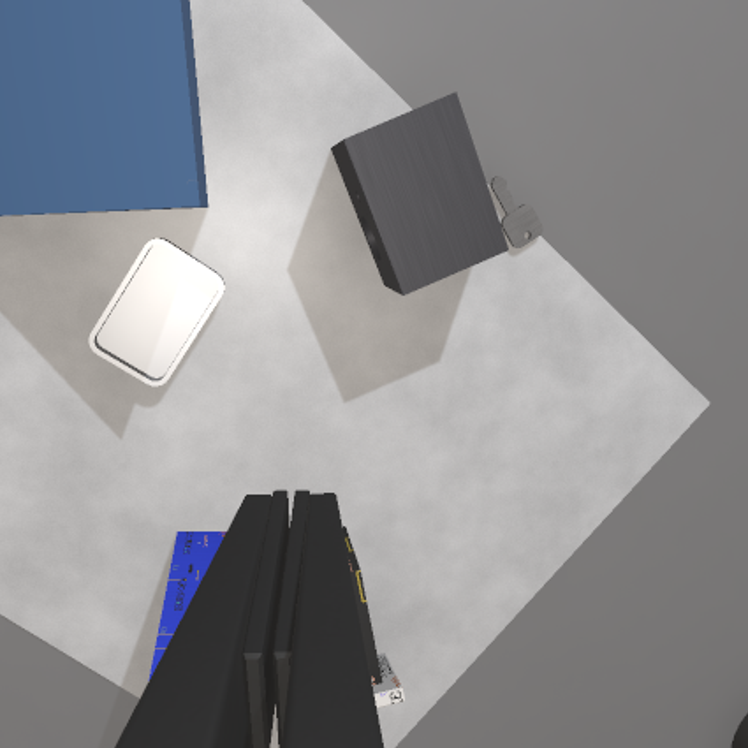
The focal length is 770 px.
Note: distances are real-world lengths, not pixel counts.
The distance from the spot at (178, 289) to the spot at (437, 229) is 13.9 cm.
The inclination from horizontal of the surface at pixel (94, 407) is 0 deg.
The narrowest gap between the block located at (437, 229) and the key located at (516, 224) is 1.5 cm.
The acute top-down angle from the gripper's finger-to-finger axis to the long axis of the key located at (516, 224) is 58 deg.
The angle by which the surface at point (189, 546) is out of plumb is 0 deg.
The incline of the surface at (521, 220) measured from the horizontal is 0 deg.
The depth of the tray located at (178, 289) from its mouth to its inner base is 0.8 cm.
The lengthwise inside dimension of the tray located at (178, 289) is 6.4 cm.
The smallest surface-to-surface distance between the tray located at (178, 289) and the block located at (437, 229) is 7.9 cm.
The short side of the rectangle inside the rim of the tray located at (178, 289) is 4.0 cm.
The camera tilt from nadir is 15 deg.
